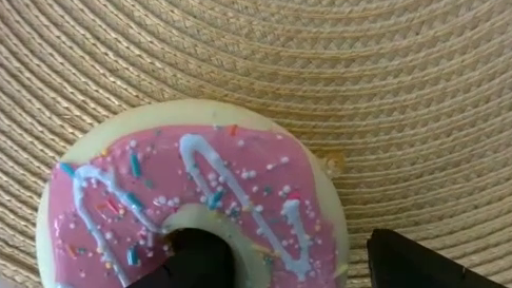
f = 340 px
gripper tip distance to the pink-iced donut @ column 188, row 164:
0.051 m
